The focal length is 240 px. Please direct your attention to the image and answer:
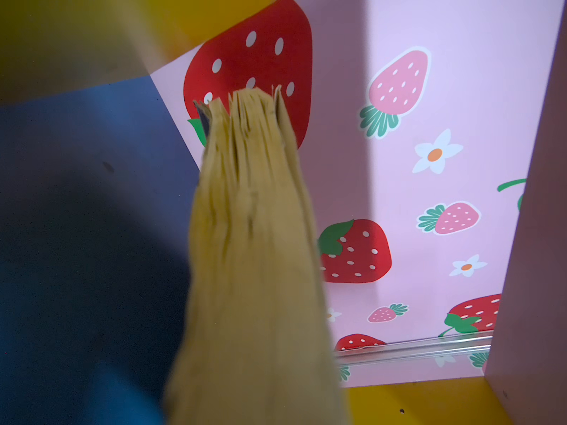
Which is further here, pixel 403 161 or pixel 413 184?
pixel 413 184

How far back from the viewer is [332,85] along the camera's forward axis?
1.018 feet

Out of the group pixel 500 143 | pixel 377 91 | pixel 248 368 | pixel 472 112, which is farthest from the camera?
pixel 500 143

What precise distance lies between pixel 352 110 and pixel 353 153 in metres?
0.058

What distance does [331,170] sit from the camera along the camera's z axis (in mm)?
378

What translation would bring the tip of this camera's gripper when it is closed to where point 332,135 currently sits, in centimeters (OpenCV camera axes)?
(7.8, -15.5, 25.6)

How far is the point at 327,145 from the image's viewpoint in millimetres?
355

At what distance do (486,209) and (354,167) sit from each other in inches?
9.50

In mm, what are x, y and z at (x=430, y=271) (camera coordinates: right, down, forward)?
(297, 115, 526)

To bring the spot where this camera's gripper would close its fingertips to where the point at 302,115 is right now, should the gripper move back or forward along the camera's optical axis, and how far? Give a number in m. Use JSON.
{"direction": "forward", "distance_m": 0.236}

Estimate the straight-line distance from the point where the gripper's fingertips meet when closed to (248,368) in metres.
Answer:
0.019

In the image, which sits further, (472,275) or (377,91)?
(472,275)

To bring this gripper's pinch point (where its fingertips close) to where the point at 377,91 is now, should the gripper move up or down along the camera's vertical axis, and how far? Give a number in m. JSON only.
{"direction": "up", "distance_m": 0.195}

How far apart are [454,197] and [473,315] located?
0.375 meters

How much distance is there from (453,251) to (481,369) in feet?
1.164

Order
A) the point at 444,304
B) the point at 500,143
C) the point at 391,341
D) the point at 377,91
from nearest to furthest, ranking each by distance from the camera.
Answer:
the point at 377,91 → the point at 500,143 → the point at 444,304 → the point at 391,341

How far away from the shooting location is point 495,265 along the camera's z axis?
1.705ft

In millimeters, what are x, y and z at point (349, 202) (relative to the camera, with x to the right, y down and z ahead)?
(107, -14, 416)

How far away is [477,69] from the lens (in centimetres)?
31.6

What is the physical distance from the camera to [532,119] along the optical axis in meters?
0.356

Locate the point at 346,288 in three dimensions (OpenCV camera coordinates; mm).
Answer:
(137, 163, 550)

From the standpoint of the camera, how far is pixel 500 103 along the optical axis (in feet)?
1.119

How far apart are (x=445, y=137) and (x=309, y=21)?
0.235m

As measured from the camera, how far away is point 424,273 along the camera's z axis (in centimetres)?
53.0

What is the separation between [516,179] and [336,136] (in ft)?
0.943

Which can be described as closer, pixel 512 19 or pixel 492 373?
pixel 512 19

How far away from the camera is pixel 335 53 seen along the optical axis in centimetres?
29.2
